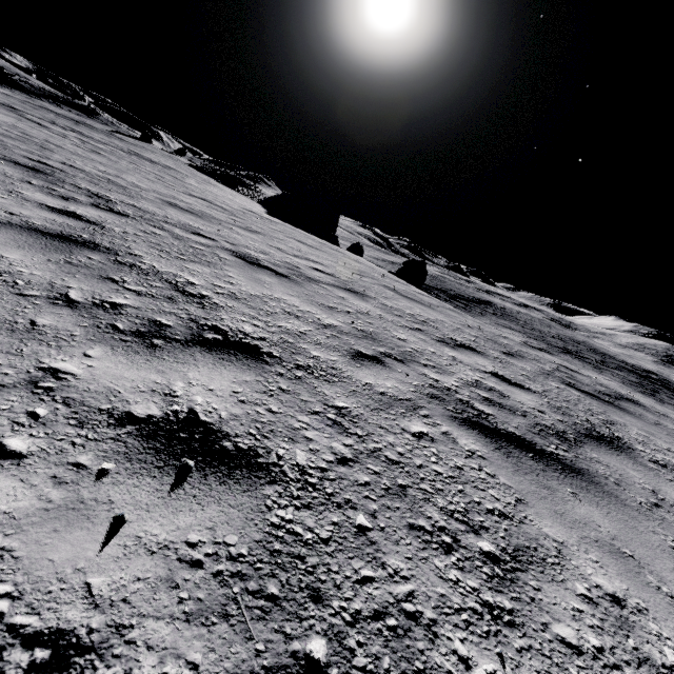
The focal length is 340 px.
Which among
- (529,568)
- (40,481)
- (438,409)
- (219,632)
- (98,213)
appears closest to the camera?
(219,632)

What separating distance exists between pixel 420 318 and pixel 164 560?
570cm

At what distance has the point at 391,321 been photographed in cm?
506

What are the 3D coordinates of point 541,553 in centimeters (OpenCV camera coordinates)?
(100, 106, 165)

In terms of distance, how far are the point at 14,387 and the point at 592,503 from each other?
3.31m

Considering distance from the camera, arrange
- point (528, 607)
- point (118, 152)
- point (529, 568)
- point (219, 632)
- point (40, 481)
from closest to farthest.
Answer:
1. point (219, 632)
2. point (40, 481)
3. point (528, 607)
4. point (529, 568)
5. point (118, 152)

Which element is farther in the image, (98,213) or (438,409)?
(98,213)

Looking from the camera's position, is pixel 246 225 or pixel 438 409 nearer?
pixel 438 409

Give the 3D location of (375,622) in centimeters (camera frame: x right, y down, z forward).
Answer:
(12, 91, 108)

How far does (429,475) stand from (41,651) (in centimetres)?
164

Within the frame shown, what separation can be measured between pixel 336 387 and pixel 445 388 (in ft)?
4.42

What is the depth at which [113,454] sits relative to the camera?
129cm

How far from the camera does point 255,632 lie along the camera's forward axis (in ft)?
3.08

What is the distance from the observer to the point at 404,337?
14.7ft

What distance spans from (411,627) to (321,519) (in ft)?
1.48

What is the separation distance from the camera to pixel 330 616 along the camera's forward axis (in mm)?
1045

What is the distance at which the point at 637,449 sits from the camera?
381cm

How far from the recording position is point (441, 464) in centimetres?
204

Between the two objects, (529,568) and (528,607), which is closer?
(528,607)

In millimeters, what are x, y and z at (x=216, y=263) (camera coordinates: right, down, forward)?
(-1582, -960, 4422)

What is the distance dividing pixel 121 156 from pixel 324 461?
19.7 metres

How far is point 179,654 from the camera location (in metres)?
0.84

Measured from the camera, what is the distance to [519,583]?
4.69 ft
